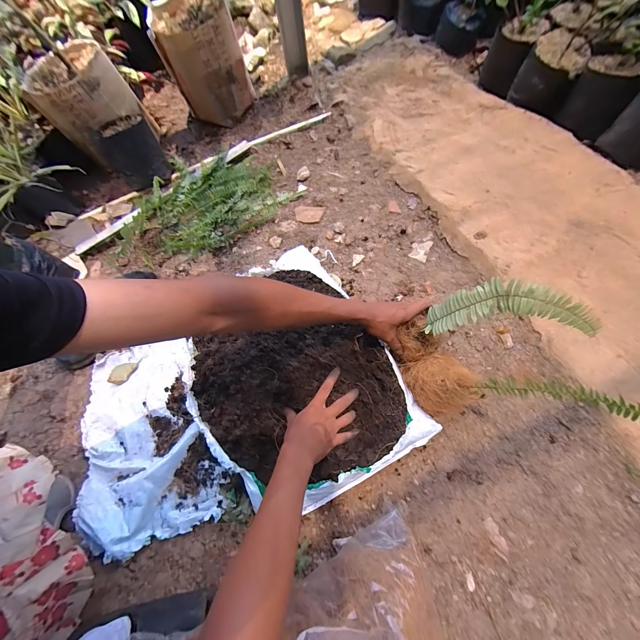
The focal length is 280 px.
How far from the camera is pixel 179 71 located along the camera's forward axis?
89.4 centimetres

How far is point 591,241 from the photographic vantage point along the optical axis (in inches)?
24.73

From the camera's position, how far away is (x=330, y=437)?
1.534 ft

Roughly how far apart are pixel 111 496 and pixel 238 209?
2.352 feet

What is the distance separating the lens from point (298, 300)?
38.1 centimetres

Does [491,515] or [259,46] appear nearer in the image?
[491,515]

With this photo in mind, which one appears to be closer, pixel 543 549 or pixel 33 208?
pixel 543 549

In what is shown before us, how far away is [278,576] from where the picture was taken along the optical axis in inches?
10.51

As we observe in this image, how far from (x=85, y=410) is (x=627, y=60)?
1.477m

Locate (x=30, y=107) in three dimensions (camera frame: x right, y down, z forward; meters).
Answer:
(-0.940, -0.690, 0.924)

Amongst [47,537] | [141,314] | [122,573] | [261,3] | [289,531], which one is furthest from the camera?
[261,3]

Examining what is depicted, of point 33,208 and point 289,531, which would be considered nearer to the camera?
point 289,531

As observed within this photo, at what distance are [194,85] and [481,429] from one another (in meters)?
1.276

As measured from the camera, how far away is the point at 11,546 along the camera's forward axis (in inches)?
14.89

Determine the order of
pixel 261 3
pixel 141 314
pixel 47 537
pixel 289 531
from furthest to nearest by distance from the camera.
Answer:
pixel 261 3, pixel 47 537, pixel 289 531, pixel 141 314

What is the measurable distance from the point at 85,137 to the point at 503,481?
1.382 m

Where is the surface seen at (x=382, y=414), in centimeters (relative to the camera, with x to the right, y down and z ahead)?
(11.6, 17.4, 52.8)

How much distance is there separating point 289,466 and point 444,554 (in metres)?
0.343

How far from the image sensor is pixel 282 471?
1.214ft

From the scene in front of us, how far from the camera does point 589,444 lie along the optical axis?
0.516m

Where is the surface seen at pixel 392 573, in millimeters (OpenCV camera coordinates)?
(98, 342, 383)

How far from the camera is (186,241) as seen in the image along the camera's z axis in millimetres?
770

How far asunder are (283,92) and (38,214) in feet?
2.915
